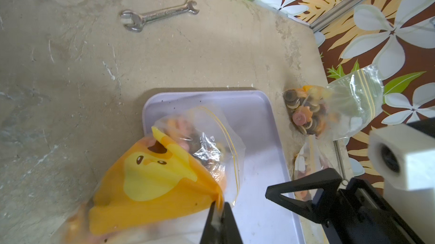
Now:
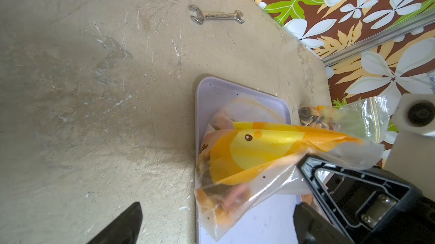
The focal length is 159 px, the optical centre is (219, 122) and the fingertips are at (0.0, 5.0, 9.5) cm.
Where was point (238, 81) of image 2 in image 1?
[200, 85]
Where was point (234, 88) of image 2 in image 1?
[193, 96]
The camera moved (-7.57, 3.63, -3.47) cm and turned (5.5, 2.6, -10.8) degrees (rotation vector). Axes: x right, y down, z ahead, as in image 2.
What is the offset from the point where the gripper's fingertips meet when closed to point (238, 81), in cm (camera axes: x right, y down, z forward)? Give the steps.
In image 1: (200, 85)
Lens distortion: small
Corrected for the turn = (200, 85) rotated by (-5.5, -2.6, 10.8) degrees = (199, 97)
Parallax in x = 199 - 238 = -39 px
Pixels from centre = 199 - 219 = -20 px
Depth = (focal length · move right - pixels from centre · move ahead) / parallax = (159 · (-7.57) - (-20) · (-3.47)) / (-39) = (-1203.63 - 69.4) / (-39) = -1273.03 / (-39) = 32.6 cm
Right of the camera ≈ 3.8 cm
Down from the camera ≈ -7.9 cm
Offset = (right, down, depth) - fingertips = (3.8, -7.9, 32.6) - (0.0, 5.0, 9.5) = (3.8, -12.9, 23.1) cm
Between the fingers? no
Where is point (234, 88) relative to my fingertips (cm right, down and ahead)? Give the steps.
In image 1: (193, 96)
Lens distortion: small
Corrected for the turn = (193, 96) rotated by (-5.5, -2.6, 10.8) degrees = (190, 106)
Parallax in x = 190 - 234 = -44 px
Pixels from centre = 190 - 219 = -29 px
Depth = (focal length · move right - pixels from centre · move ahead) / parallax = (159 · (-7.57) - (-29) · (-3.47)) / (-44) = (-1203.63 - 100.63) / (-44) = -1304.26 / (-44) = 29.6 cm
Right of the camera ≈ 2.7 cm
Down from the camera ≈ -5.8 cm
Offset = (right, down, depth) - fingertips = (2.7, -5.8, 29.6) - (0.0, 5.0, 9.5) = (2.7, -10.8, 20.1) cm
Between the fingers? no
